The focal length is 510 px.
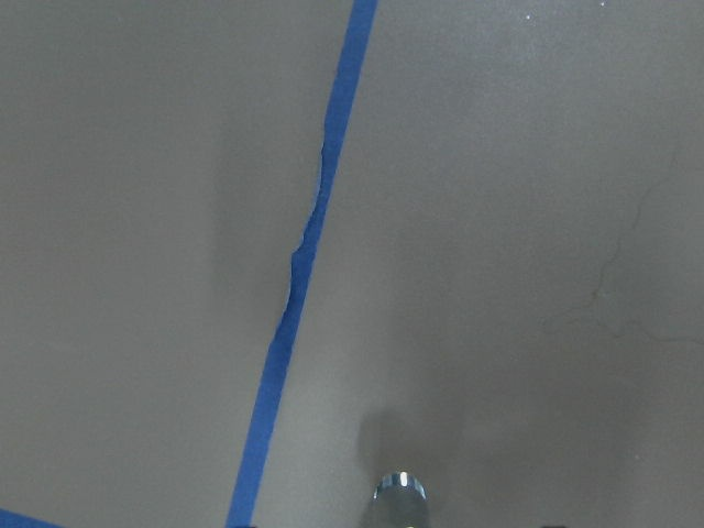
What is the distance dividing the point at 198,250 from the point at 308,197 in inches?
2.07

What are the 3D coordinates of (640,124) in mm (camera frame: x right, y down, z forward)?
(117, -56, 206)

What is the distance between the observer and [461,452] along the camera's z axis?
0.683 ft

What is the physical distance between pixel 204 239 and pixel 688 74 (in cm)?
21.1

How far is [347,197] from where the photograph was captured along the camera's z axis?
0.701 feet

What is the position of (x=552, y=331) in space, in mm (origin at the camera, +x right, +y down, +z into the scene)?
(82, 28, 207)

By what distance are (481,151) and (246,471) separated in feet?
0.546

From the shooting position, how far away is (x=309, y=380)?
21.3 centimetres

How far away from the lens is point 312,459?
21.2cm

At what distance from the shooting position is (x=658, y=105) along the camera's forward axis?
0.675ft

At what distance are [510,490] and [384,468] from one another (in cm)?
5.2

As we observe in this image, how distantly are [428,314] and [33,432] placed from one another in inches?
7.08

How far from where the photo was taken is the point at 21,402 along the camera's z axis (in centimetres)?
22.2

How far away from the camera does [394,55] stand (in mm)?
213

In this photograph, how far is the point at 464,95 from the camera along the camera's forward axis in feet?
0.693

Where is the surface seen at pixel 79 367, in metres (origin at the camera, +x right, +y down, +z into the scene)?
(-0.119, 0.046, 0.221)

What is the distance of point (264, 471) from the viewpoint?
0.214 metres

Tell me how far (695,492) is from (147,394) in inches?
9.01
